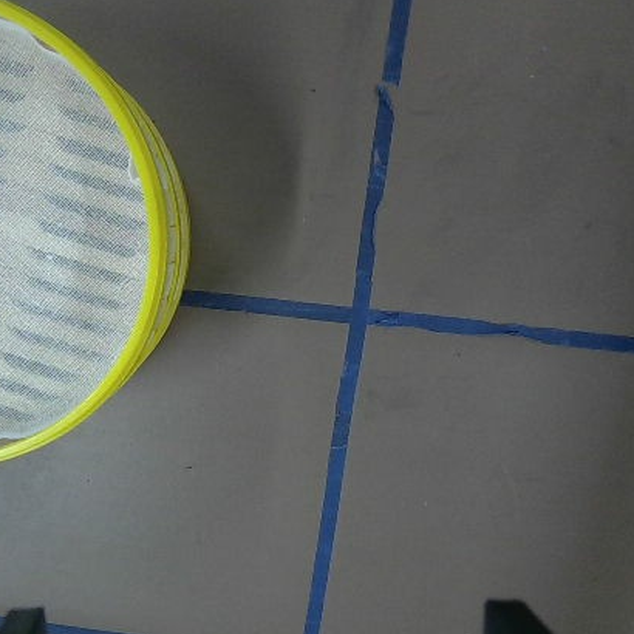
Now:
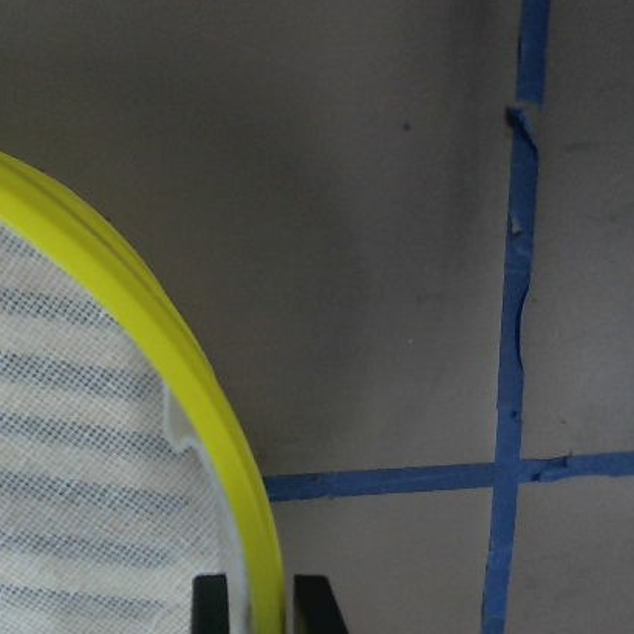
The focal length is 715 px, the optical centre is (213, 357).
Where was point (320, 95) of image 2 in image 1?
[264, 66]
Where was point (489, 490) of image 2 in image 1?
[346, 325]
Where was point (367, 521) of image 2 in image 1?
[267, 331]
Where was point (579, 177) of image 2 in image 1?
[419, 132]
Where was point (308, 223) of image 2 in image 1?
[249, 140]
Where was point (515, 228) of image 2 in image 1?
[376, 159]
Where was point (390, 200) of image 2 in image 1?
[299, 132]
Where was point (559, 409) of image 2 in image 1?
[397, 279]
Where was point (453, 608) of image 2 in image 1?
[317, 400]
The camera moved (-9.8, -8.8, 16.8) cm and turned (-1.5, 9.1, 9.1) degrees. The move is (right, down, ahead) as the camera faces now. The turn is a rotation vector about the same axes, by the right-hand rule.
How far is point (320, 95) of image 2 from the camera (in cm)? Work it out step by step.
Match in image 1: (264, 66)
Lens distortion: small
With the camera's turn undone = (264, 66) rotated by (1.5, -9.1, -9.1) degrees = (101, 47)
Shift in x = 101 − 320 = -219 px
Pixels from centre = 101 − 213 = -112 px
Depth = (focal length × move right − pixels from centre × move ahead) / shift = (715 × (-9.8) − (-112) × 16.8) / (-219) = (-7007 − (-1881.6)) / (-219) = -5125.4 / (-219) = 23.4 cm
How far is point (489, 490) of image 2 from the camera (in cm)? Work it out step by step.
Match in image 1: (346, 325)
Lens distortion: small
With the camera's turn undone = (346, 325) rotated by (1.5, -9.1, -9.1) degrees = (223, 295)
Shift in x = 223 − 489 = -266 px
Pixels from centre = 223 − 213 = 10 px
Depth = (focal length × move right − pixels from centre × move ahead) / shift = (715 × (-9.8) − 10 × 16.8) / (-266) = (-7007 − 168) / (-266) = -7175 / (-266) = 27.0 cm
